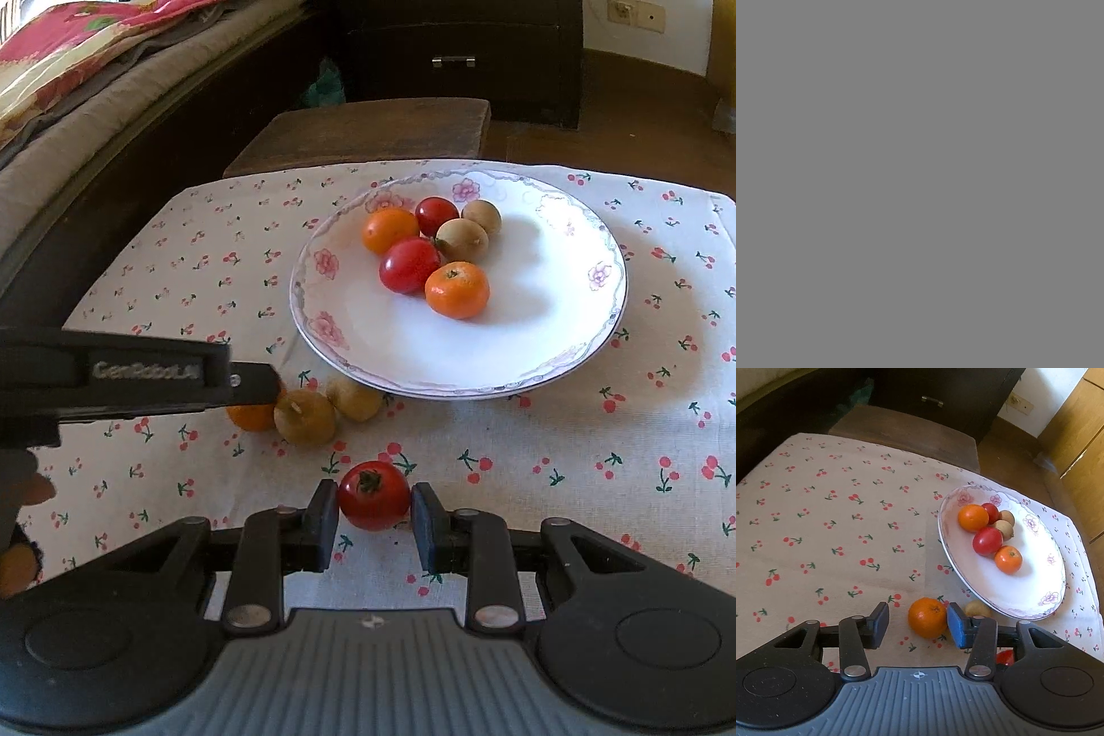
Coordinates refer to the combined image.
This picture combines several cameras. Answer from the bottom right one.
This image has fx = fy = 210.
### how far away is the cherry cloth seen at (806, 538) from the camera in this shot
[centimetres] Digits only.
18.9

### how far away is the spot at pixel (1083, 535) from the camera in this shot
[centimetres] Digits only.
70.6

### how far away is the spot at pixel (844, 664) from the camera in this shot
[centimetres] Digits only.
6.2

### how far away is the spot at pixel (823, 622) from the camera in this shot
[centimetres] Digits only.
15.5

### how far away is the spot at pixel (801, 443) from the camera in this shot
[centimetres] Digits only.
26.8

